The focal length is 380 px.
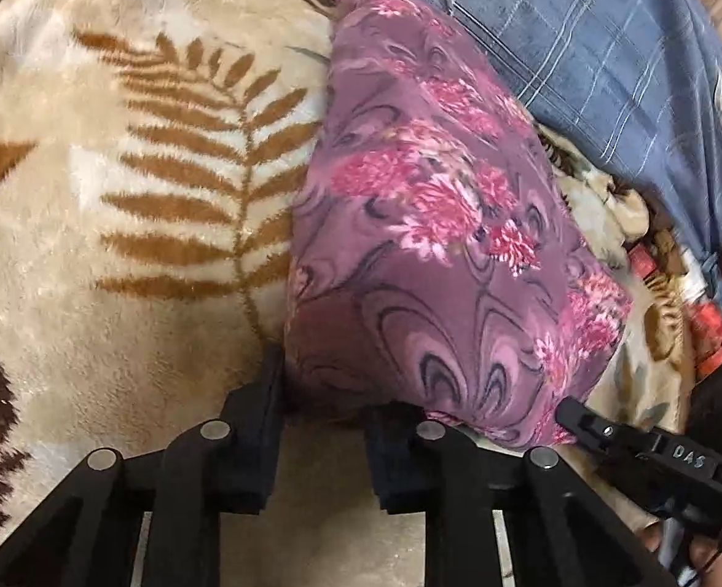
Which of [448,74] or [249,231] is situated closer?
[249,231]

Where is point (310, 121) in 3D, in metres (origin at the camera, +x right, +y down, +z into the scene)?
(-0.024, -0.085, 0.173)

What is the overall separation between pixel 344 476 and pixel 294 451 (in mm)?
23

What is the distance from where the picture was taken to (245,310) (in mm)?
123

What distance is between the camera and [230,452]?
0.073 meters

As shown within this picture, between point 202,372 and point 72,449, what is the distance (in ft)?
0.166

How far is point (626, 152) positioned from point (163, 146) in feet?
1.900

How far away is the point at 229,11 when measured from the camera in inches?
6.77

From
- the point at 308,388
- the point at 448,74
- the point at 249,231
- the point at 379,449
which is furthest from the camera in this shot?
the point at 448,74

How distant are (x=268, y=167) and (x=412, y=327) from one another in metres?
0.096

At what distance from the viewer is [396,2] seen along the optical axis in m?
0.186

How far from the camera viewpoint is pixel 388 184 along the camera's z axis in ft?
0.354

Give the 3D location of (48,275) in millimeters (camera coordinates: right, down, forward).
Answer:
(-97, -3, 89)

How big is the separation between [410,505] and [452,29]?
27.4 centimetres

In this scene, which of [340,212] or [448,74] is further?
[448,74]

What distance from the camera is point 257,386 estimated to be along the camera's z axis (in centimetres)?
9.4

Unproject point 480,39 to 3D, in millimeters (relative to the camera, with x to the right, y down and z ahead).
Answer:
(142, -277, 336)

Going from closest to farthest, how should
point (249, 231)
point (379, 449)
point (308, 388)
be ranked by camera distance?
point (379, 449)
point (308, 388)
point (249, 231)

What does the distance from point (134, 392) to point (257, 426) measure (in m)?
0.047

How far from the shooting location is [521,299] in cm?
11.5

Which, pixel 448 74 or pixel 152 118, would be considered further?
pixel 448 74

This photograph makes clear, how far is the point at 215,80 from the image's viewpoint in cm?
15.0

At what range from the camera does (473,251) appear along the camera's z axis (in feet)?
0.353
